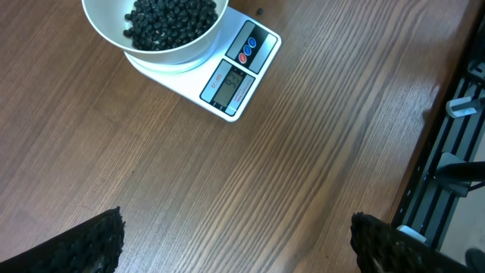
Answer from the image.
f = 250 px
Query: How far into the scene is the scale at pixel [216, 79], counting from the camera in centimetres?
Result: 34.4cm
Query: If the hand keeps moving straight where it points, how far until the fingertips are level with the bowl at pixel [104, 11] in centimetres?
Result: 26.1cm
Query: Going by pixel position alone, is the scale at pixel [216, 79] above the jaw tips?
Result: yes
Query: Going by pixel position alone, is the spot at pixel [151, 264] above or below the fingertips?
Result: below
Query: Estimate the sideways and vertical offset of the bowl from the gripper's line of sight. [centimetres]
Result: 16.8cm left, then 7.9cm up
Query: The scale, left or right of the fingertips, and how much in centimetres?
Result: 3.7cm left
